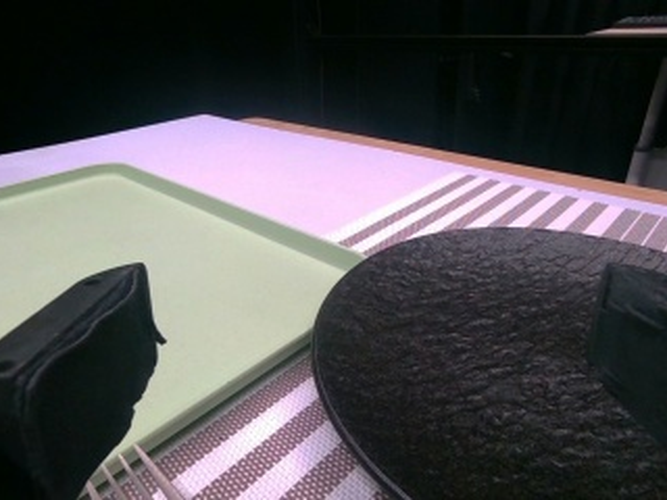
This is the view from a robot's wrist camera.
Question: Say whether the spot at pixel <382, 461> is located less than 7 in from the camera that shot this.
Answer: yes

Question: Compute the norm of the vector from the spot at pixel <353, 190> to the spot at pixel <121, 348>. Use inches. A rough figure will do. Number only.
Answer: 14

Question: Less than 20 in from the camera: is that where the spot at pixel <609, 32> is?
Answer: no

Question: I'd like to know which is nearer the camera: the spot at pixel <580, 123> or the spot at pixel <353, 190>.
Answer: spot at pixel <353, 190>

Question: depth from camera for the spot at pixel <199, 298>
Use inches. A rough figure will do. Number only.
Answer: 10

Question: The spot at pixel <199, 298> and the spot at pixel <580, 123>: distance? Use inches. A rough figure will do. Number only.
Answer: 77

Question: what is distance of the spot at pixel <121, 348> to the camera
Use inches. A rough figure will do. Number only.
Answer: 3

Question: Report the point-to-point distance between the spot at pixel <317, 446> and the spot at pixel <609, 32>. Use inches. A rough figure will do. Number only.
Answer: 53

